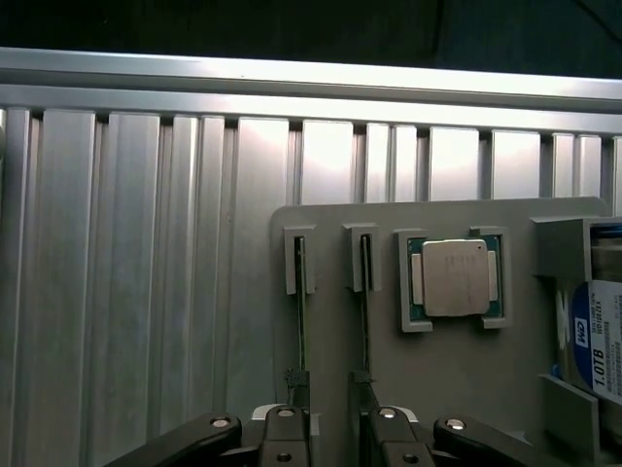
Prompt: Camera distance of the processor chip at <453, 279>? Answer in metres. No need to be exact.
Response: 0.21 metres, roughly.

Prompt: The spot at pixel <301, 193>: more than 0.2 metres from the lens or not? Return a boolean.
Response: true

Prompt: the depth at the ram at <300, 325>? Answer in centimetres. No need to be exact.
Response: Roughly 21 centimetres.

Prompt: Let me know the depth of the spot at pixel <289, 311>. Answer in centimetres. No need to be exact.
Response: Its depth is about 23 centimetres.

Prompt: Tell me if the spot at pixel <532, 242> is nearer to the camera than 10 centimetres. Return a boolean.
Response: false

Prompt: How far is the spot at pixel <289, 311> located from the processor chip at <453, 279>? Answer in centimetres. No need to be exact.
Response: Straight line: 10 centimetres.

